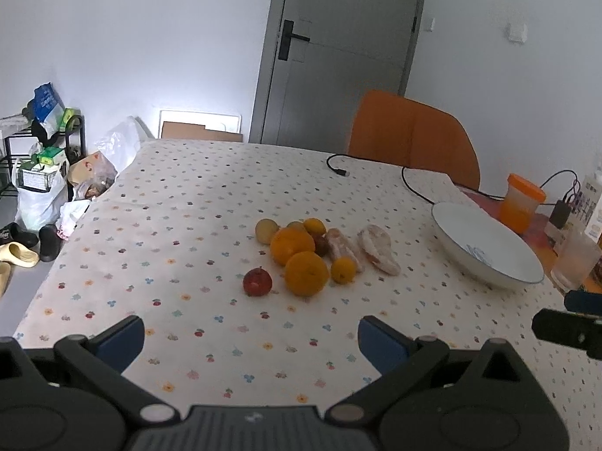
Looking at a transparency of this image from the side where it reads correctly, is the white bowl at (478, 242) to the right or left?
right

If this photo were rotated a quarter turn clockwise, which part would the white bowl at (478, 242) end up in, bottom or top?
bottom

